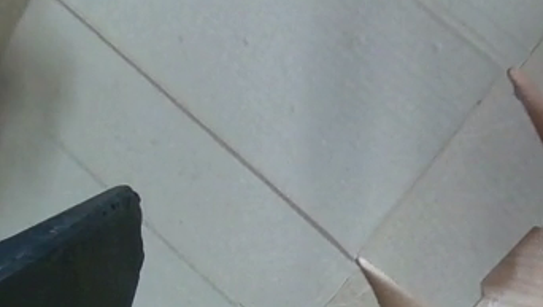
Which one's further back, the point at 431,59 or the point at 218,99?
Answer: The point at 218,99.
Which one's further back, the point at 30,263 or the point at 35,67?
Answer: The point at 35,67.
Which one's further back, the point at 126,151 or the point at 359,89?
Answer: The point at 126,151.
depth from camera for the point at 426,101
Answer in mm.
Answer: Roughly 230 mm.
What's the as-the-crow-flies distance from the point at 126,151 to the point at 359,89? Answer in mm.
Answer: Roughly 107 mm.
